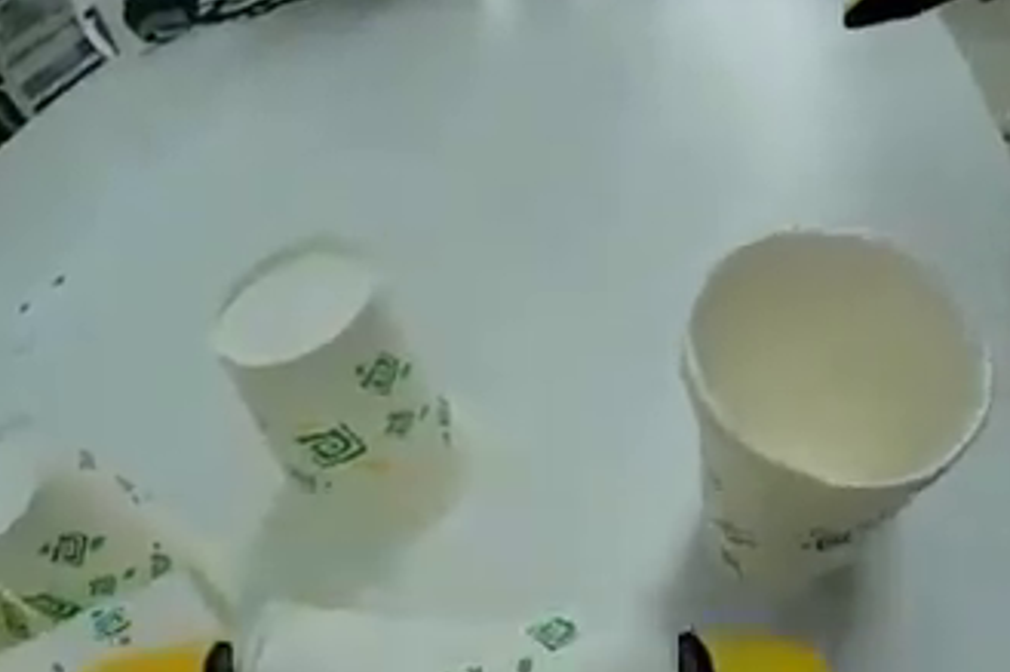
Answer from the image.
The range from the camera to the white paper cup at pixel [348, 409] is seven inches.
The physical length of the white paper cup at pixel [348, 409] comes to roughly three inches.
The estimated width of the white paper cup at pixel [348, 409] is two inches.
